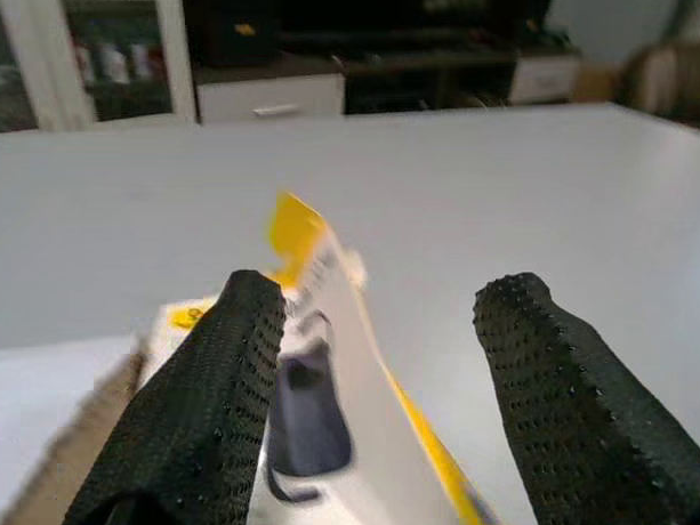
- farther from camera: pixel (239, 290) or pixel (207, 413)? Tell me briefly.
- Pixel (239, 290), it's more distant.
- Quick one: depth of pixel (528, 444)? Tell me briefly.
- It's about 8 cm away.
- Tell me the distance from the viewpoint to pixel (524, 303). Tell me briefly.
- 9 cm from the camera.
